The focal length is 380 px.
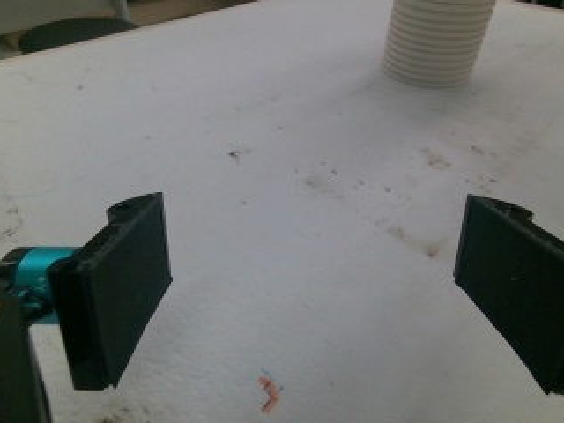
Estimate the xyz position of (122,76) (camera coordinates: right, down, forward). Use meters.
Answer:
(-0.130, -0.110, 0.309)

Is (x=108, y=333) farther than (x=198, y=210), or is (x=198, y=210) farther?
(x=198, y=210)

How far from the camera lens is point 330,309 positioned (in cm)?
14.5

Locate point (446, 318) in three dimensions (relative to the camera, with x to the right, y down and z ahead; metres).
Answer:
(0.062, 0.040, 0.143)

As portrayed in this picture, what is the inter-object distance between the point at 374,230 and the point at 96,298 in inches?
5.29

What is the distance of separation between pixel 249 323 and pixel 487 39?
40.9cm

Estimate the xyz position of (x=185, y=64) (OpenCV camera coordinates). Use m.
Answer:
(-0.084, -0.128, 0.331)

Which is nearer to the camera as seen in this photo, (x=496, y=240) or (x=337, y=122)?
(x=496, y=240)

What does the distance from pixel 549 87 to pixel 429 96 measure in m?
0.107

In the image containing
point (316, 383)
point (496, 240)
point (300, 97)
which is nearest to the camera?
point (496, 240)

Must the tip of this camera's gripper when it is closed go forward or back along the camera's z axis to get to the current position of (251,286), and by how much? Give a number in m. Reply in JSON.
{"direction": "forward", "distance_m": 0.039}

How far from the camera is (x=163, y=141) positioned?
234 mm

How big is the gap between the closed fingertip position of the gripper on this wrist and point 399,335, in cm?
5.5

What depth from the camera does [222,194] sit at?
0.644 ft

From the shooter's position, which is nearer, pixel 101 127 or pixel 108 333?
pixel 108 333

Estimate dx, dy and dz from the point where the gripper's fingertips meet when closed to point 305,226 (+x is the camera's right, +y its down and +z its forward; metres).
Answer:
(0.003, 0.000, 0.066)

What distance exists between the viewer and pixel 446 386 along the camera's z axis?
12.4 cm

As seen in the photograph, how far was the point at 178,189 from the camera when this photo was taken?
19.9cm

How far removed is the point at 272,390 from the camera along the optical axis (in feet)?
0.398

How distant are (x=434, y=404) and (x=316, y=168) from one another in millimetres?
132

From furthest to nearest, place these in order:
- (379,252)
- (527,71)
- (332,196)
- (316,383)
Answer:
(527,71) → (332,196) → (379,252) → (316,383)

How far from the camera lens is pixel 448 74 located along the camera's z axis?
29.2 cm

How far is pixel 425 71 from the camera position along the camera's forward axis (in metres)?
0.291

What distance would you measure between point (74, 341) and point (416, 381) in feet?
0.340

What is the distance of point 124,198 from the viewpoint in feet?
0.631

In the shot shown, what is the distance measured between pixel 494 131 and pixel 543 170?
0.148 ft

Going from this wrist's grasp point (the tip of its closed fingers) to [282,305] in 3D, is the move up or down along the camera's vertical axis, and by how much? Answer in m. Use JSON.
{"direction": "down", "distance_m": 0.028}
